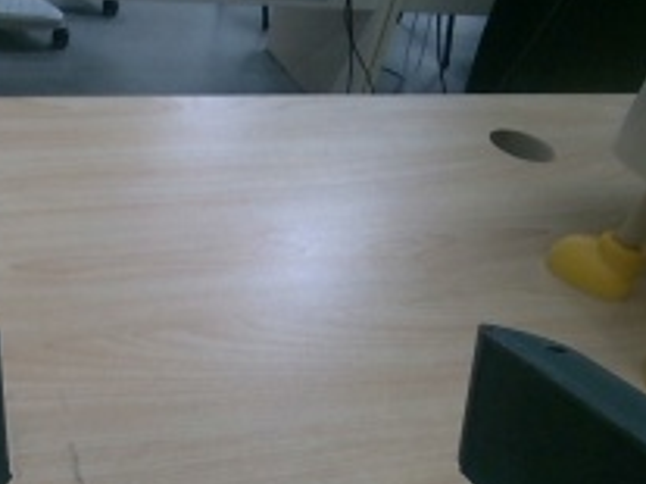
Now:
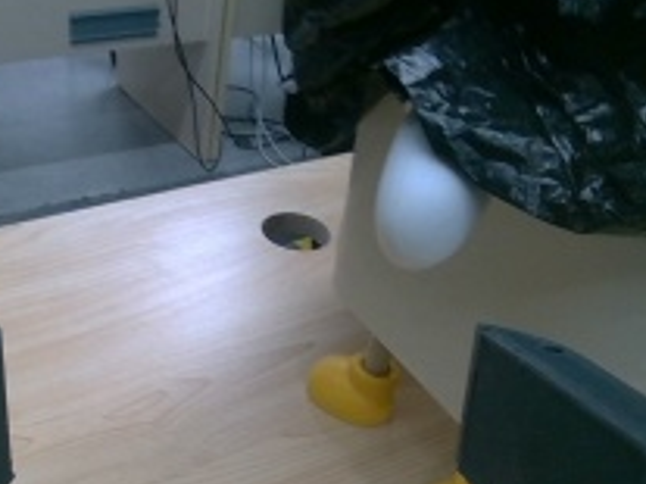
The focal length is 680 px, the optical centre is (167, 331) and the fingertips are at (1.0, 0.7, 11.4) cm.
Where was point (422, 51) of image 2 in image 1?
out of view
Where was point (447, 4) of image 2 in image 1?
out of view
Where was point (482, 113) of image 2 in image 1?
out of view
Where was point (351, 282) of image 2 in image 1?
[640, 145]
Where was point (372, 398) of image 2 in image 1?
[619, 271]
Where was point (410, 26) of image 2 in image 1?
out of view
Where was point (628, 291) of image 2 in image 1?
out of view
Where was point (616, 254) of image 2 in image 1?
out of view
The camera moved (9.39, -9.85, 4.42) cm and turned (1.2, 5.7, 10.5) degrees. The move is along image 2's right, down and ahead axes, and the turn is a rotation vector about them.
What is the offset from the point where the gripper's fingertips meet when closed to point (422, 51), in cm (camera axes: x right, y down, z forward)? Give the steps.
In image 1: out of view, so can't triangulate
Depth ≈ 15.7 cm
Right of the camera = (x - centre x) · depth / focal length = (422 - 167) · 15.7 / 680 = 5.9 cm
Down from the camera = (y - centre y) · depth / focal length = (51 - 331) · 15.7 / 680 = -6.5 cm
From the fingertips = (right, down, depth) - fingertips = (5.9, -6.5, 15.7) - (1.0, 0.7, 11.4) = (4.9, -7.2, 4.3) cm
Between the fingers? no
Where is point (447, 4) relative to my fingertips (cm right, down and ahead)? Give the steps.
In image 1: out of view, so can't triangulate
Depth ≈ 17.5 cm
Right of the camera = (x - centre x) · depth / focal length = (447 - 167) · 17.5 / 680 = 7.2 cm
Down from the camera = (y - centre y) · depth / focal length = (4 - 331) · 17.5 / 680 = -8.4 cm
From the fingertips = (right, down, depth) - fingertips = (7.2, -8.4, 17.5) - (1.0, 0.7, 11.4) = (6.2, -9.1, 6.1) cm
Between the fingers? no
